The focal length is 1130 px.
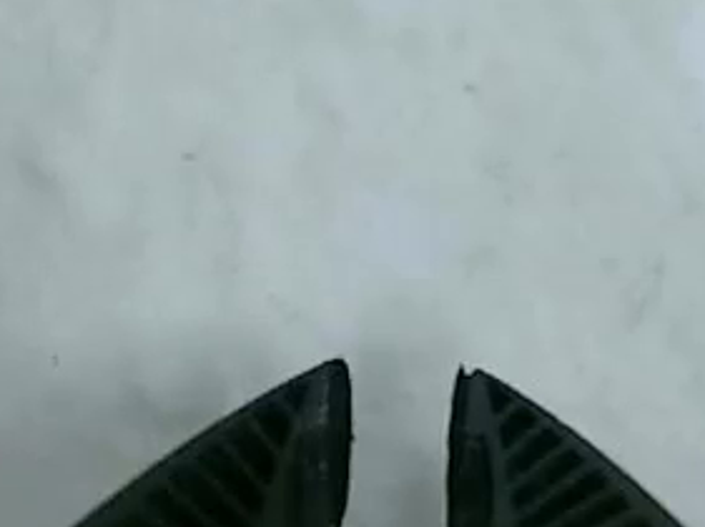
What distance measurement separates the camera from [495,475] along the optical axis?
11.5 centimetres

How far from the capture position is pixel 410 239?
15.4cm

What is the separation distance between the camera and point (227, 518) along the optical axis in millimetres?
113

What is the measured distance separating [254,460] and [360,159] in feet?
0.165

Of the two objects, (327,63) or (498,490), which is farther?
(327,63)

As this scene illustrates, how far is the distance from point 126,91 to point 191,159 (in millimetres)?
14

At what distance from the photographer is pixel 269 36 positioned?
160mm

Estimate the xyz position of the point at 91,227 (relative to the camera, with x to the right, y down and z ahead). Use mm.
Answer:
(-36, -5, 160)

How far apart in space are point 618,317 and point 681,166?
0.073ft

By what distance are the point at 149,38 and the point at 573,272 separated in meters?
0.068

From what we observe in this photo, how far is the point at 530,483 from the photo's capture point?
0.372 feet

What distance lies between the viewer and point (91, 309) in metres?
0.159

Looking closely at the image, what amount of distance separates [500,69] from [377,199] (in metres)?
0.025

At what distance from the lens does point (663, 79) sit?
15.3 cm

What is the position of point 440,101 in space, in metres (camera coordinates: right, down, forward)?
(0.012, -0.022, 0.156)

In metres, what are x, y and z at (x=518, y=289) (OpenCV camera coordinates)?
(0.022, 0.004, 0.152)

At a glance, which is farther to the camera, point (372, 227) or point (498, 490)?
point (372, 227)

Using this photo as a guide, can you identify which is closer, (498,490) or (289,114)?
(498,490)

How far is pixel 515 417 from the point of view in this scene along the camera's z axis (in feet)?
0.413

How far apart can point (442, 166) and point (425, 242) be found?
11mm

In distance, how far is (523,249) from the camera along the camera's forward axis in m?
0.152
